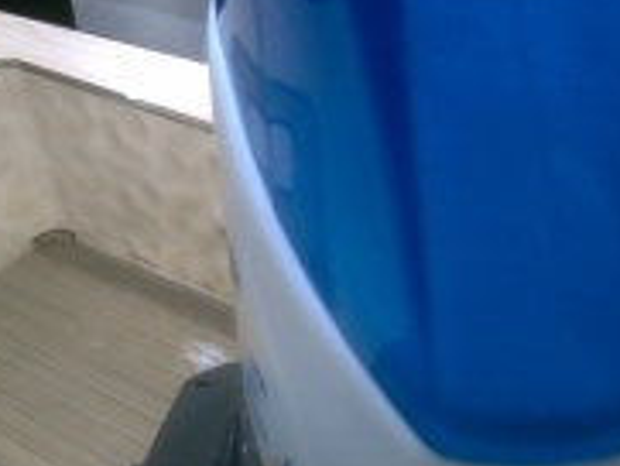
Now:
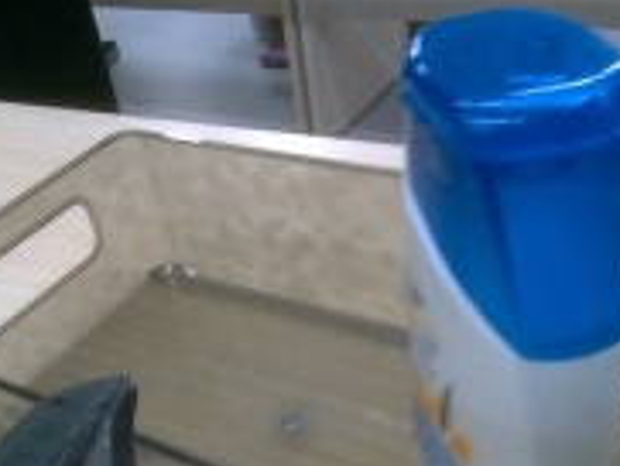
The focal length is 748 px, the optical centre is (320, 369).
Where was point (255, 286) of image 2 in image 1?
[162, 271]
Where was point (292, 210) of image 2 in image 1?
[210, 190]
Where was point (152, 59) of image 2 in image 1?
out of view
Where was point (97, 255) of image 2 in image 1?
out of view
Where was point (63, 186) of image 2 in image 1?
out of view
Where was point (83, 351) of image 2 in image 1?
out of view
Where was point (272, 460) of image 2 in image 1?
out of view
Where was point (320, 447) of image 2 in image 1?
out of view
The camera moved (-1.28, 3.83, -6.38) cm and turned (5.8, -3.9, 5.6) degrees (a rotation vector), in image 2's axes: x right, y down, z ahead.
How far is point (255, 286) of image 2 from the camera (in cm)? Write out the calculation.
Match in image 1: (162, 271)
Lens distortion: small
With the camera's turn undone = (162, 271) rotated by (-5.8, 3.9, -5.6) degrees = (210, 361)
Disparity in y = 361 - 286 = 75 px
Pixels from centre = 361 - 369 = -8 px
Depth = (focal length × move down - pixels from centre × move ahead) / disparity = (748 × 3.83 - (-8) × (-6.38)) / 75 = (2864.84 - 51.04) / 75 = 2813.8 / 75 = 37.5 cm
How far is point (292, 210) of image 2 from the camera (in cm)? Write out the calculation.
Match in image 1: (210, 190)
Lens distortion: small
With the camera's turn undone = (210, 190) rotated by (-5.8, 3.9, -5.6) degrees = (250, 278)
Disparity in y = 278 - 210 = 68 px
Pixels from centre = 278 - 369 = -91 px
Depth = (focal length × move down - pixels from centre × move ahead) / disparity = (748 × 3.83 - (-91) × (-6.38)) / 68 = (2864.84 - 580.58) / 68 = 2284.26 / 68 = 33.6 cm
